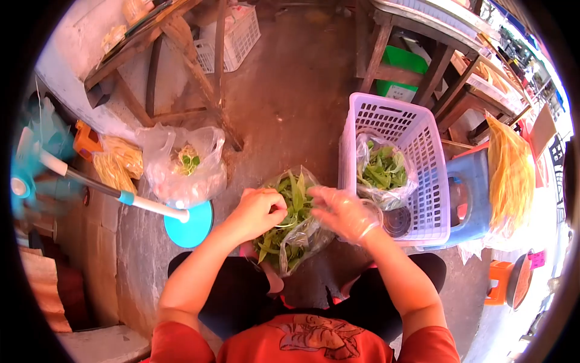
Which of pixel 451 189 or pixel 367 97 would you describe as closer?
pixel 367 97

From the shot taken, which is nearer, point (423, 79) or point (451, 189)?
point (423, 79)

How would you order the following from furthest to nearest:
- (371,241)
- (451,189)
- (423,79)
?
(451,189) > (423,79) > (371,241)

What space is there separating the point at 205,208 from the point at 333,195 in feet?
1.943

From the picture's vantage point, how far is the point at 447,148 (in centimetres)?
77.9

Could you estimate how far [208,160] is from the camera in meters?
0.519

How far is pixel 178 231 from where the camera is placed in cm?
70.1

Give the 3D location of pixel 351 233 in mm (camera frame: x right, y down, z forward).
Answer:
(95, 84, 292)

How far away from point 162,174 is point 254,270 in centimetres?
51.7

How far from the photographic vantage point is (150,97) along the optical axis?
625 millimetres

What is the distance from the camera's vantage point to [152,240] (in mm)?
691

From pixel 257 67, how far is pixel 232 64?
165 mm

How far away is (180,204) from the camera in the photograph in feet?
1.894

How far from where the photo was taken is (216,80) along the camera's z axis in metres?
0.533

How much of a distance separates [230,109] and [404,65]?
3.168 ft

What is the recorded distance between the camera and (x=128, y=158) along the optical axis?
2.063ft

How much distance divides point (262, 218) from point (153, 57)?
3.023 ft

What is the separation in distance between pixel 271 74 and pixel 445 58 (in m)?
0.888

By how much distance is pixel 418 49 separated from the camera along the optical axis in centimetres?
110.5

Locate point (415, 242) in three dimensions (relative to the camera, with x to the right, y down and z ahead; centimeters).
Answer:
(33.0, 16.4, 40.6)

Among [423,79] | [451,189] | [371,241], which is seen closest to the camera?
[371,241]

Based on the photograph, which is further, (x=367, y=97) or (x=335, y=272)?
(x=335, y=272)

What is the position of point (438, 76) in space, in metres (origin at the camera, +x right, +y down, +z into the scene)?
(0.546, -0.401, 0.456)
